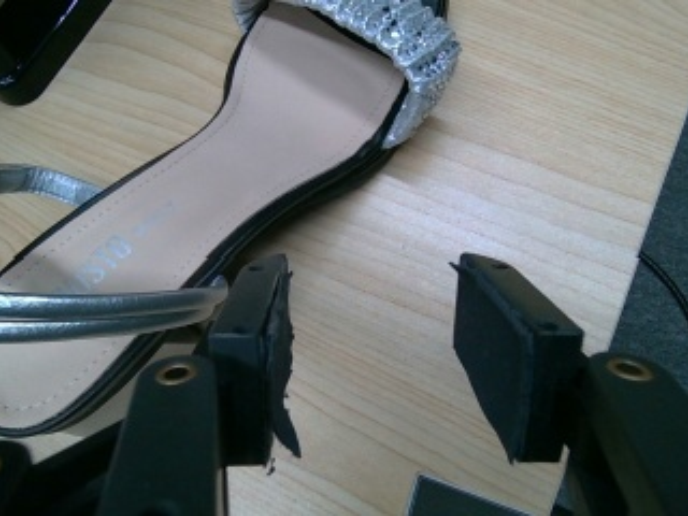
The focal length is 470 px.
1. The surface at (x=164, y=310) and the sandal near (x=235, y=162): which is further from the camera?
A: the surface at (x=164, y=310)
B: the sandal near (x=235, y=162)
B
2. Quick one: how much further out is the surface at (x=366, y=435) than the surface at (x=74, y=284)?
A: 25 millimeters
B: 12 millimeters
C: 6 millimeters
A
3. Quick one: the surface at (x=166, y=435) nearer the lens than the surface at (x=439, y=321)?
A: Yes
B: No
A
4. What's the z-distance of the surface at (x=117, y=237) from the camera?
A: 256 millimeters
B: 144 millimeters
B
